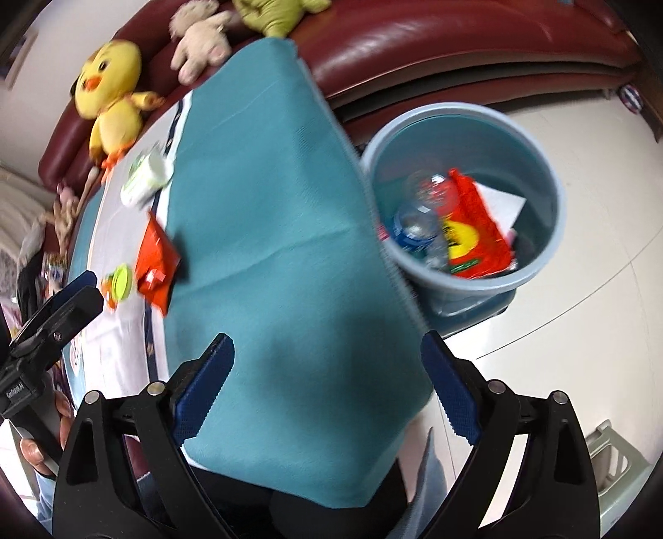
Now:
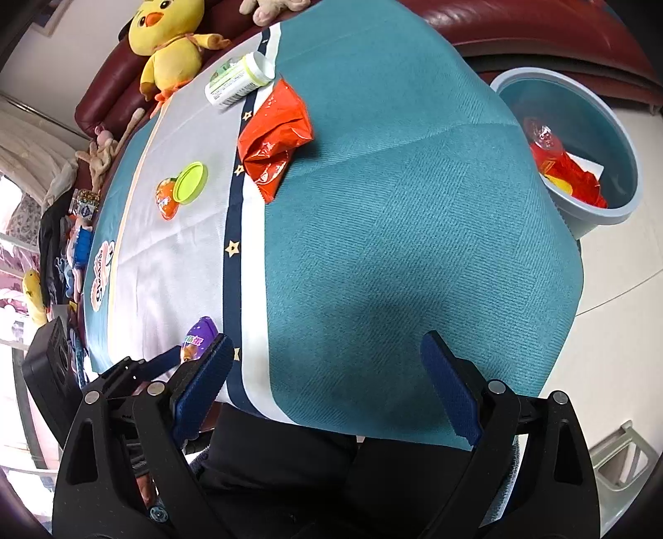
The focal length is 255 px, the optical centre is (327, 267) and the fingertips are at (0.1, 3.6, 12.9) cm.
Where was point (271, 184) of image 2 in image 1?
[162, 304]
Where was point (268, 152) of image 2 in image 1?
[150, 285]
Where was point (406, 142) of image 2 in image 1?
[239, 270]
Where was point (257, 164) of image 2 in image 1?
[147, 293]
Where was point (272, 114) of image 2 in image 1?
[146, 255]
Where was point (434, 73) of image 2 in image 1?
[275, 176]
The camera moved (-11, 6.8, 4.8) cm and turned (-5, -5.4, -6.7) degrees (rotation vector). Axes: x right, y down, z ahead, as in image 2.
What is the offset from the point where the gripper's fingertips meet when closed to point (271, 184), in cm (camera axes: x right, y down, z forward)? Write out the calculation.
Same point in image 1: (162, 304)
Lens distortion: too large to triangulate
Depth ~ 20.0 cm
Right of the camera ~ -4.6 cm
Down from the camera ~ -6.9 cm
Offset = (right, down, depth) - fingertips = (-4.6, -6.9, 20.0) - (0.1, 3.6, 12.9) = (-4.7, -10.5, 7.1) cm
Is that point where the fingertips would close? no
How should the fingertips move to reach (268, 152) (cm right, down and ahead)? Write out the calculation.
Same point in image 1: (150, 285)
Lens distortion: too large to triangulate
Depth ~ 17.8 cm
Right of the camera ~ -4.6 cm
Down from the camera ~ -8.9 cm
Offset = (right, down, depth) - fingertips = (-4.6, -8.9, 17.8) - (0.1, 3.6, 12.9) = (-4.7, -12.5, 4.9) cm
Is that point where the fingertips would close? no
